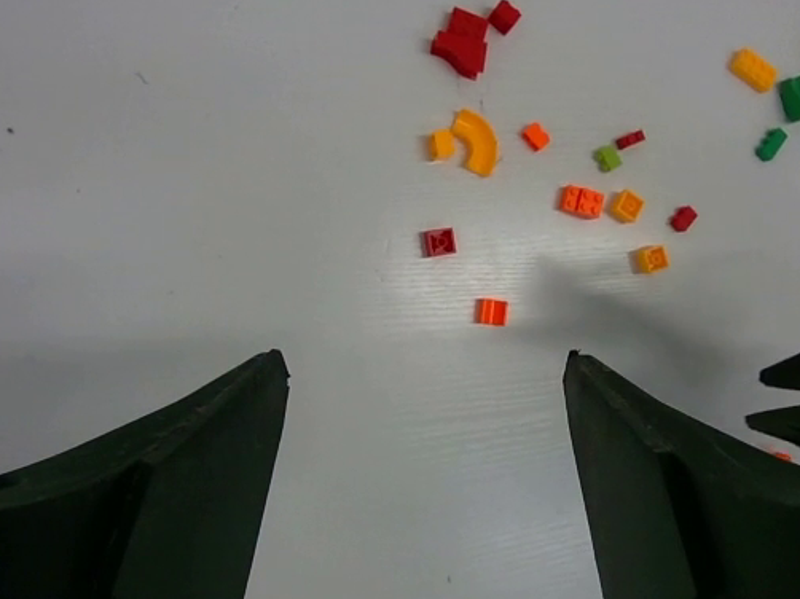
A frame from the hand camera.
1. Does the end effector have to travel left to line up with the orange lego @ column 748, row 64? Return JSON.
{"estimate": false}
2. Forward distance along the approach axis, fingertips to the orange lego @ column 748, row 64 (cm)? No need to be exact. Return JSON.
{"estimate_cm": 32}
